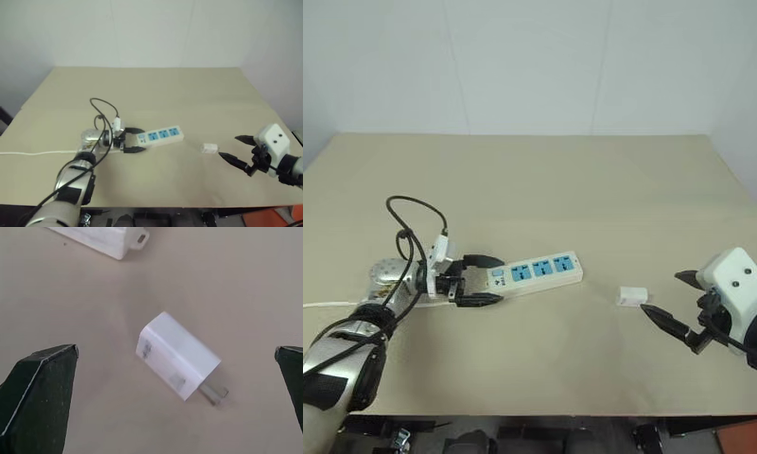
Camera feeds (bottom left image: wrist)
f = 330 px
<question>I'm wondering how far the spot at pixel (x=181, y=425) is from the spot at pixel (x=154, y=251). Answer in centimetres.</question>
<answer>about 13.6 cm</answer>
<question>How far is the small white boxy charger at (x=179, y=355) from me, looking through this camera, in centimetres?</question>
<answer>about 18.9 cm</answer>
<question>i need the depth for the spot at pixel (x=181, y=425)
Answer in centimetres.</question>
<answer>about 19.9 cm</answer>
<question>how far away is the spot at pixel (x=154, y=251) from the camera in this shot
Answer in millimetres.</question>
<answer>about 258 mm</answer>
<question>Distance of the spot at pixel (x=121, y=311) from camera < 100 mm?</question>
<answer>nope</answer>
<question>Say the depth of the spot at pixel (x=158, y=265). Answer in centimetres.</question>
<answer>about 25.2 cm</answer>
